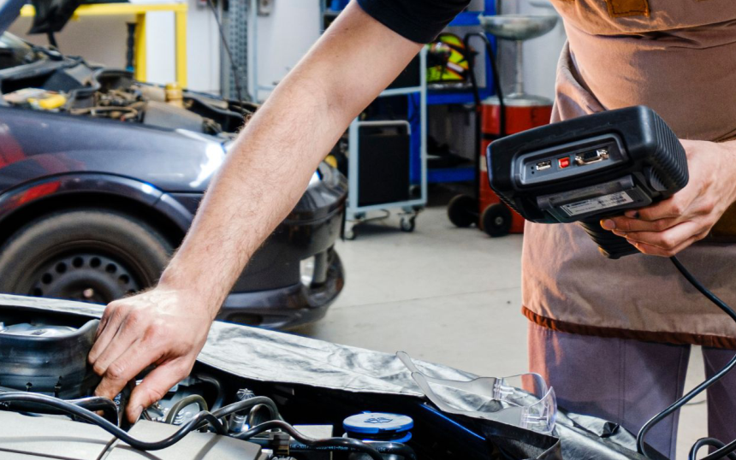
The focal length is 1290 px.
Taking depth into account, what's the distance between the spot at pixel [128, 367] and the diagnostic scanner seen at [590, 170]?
Around 55 cm
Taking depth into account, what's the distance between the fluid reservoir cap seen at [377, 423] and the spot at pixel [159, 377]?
Around 25 cm
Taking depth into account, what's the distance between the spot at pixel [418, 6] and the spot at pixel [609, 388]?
Around 59 cm
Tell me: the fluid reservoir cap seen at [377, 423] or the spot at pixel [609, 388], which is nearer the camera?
The fluid reservoir cap seen at [377, 423]
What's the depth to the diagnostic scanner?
Around 141 cm
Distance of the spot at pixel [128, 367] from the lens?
Around 143 cm
